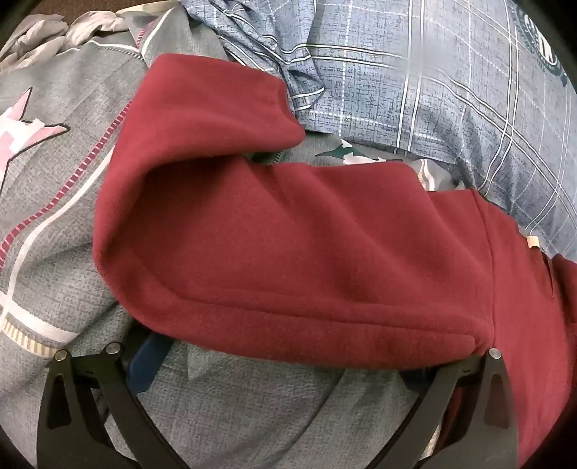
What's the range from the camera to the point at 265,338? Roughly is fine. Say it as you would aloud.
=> Seven centimetres.
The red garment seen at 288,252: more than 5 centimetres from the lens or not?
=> Yep.
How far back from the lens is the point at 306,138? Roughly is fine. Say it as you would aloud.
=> Twenty-three centimetres.
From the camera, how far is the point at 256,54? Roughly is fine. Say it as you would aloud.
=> Seventeen centimetres.
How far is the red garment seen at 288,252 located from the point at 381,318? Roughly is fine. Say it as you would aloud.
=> Four centimetres.
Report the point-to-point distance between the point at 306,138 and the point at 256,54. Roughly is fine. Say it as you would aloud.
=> Eleven centimetres.
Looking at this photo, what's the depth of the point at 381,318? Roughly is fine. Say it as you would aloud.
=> Seven centimetres.
